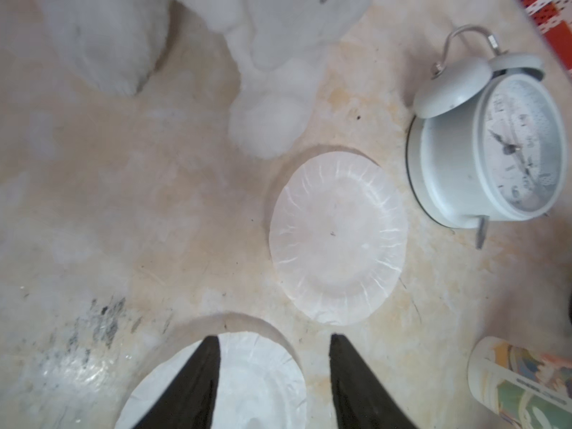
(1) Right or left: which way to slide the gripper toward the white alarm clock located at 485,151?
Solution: right
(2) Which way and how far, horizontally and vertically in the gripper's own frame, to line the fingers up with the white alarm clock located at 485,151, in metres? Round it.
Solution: right 0.14 m; up 0.05 m
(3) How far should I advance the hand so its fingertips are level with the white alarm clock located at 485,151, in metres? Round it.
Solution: ~0.10 m
